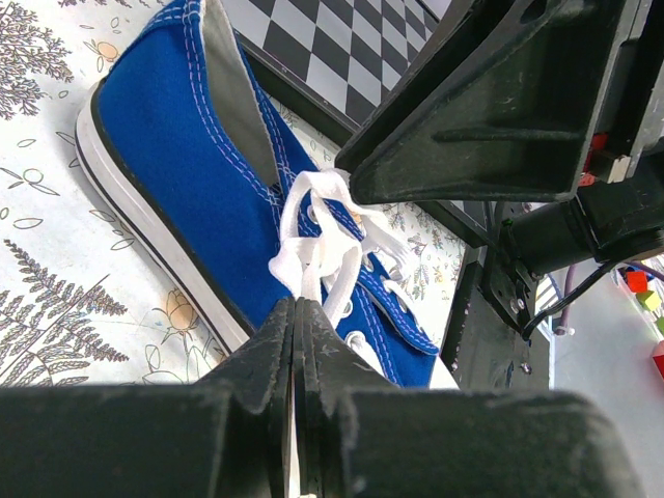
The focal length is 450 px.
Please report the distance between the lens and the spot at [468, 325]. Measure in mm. 352 mm
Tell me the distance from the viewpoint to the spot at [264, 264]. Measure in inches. 7 in
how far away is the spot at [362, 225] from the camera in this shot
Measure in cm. 18 cm
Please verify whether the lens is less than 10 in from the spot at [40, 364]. yes
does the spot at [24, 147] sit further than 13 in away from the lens no
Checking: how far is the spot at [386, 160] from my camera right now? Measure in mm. 159 mm
